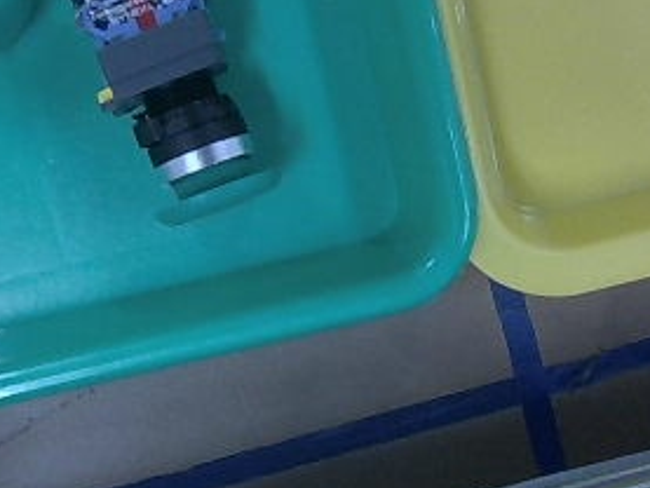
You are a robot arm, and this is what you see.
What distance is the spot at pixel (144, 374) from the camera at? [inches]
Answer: I'd estimate 13 inches.
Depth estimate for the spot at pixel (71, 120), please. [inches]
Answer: Looks like 13 inches.
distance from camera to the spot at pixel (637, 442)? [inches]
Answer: It's about 14 inches away.
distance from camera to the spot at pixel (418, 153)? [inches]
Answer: Looks like 13 inches.
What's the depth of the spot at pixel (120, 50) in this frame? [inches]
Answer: 12 inches, roughly.
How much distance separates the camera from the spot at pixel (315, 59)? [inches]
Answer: 13 inches, roughly.
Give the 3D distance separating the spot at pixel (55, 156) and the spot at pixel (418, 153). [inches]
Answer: It comes to 4 inches.
